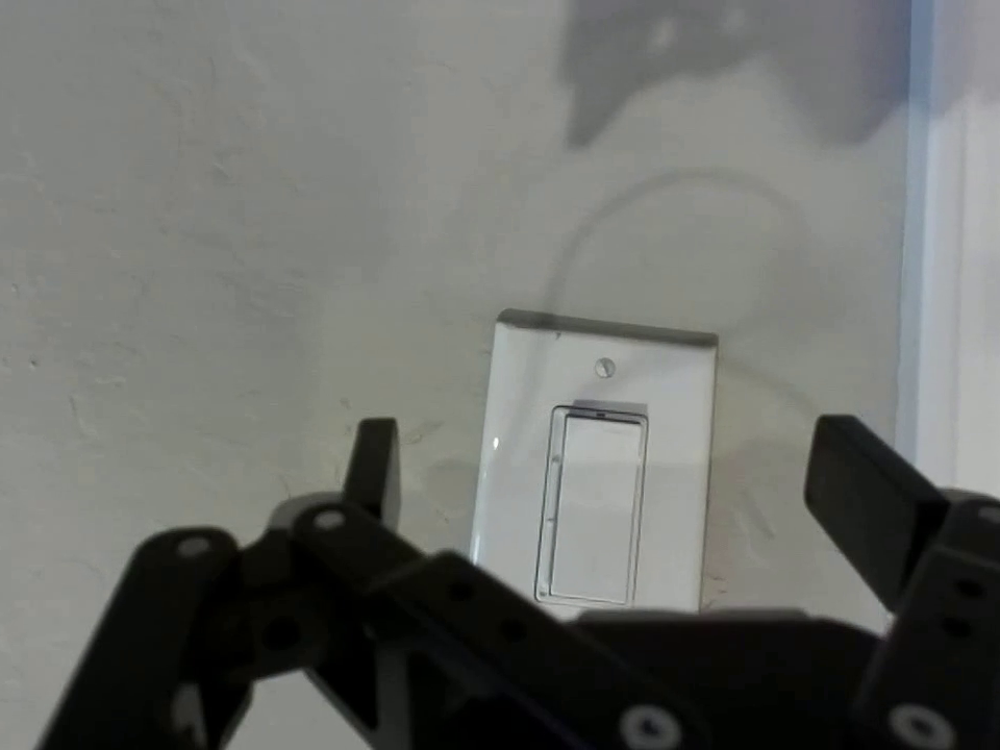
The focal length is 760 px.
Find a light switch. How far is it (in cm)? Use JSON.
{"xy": [597, 480], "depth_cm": 26.2}
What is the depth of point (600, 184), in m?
0.284
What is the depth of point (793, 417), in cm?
27.4
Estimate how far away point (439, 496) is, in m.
0.269
